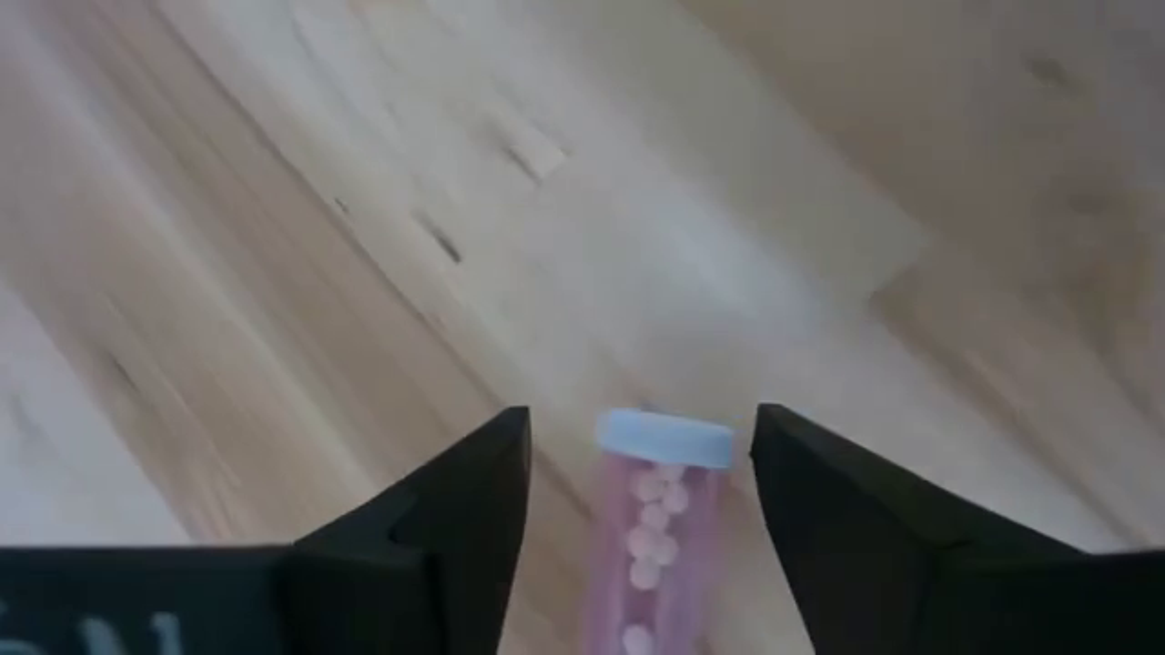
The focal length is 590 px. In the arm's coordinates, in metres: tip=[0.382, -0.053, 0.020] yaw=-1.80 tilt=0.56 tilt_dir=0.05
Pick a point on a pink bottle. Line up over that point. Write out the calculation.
Pink bottle: at (665, 452)
Going straight down, the gripper lands at: (653, 429)
Error right in the picture ≈ 0.003 m
Error up in the picture ≈ -0.004 m
Picture right, in the arm's axes = (cos(yaw), sin(yaw)) = (cos(-1.80), sin(-1.80)) = (-0.227, -0.974)
Picture up, in the arm's axes = (-sin(yaw), cos(yaw)) = (0.974, -0.227)
Move = error right × picture right + error up × picture up = 0.003 × (-0.227, -0.974) + (-0.004) × (0.974, -0.227) = (-0.005, -0.002) m
Target = tip + move = (0.382, -0.053) + (-0.005, -0.002) = (0.377, -0.055) m
Distance to move = √((-0.005)² + (-0.002)²) = 0.005 m
Lined up before moving (within 0.02 m)? 0.005 < 0.02, so yes
